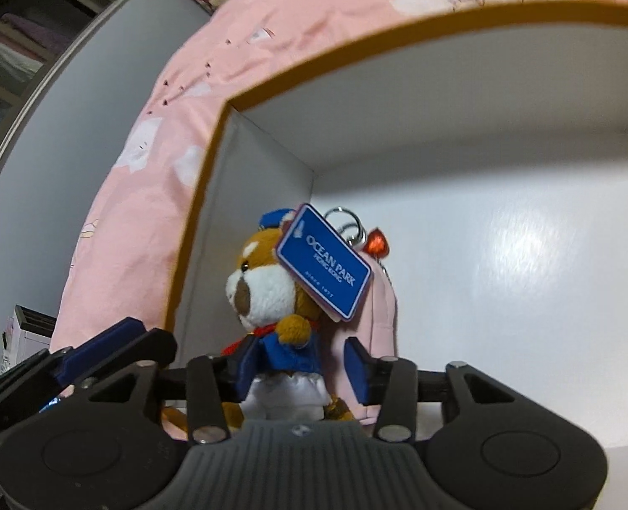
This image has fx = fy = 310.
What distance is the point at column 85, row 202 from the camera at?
Estimated at 1075 mm.

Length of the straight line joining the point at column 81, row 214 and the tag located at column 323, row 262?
approx 1347 mm

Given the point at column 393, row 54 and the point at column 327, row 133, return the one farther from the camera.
The point at column 327, row 133 is further.

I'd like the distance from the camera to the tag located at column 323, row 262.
It's 165 mm away.

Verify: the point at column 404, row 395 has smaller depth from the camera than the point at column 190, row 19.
Yes

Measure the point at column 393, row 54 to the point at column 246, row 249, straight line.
They're about 142 mm apart.

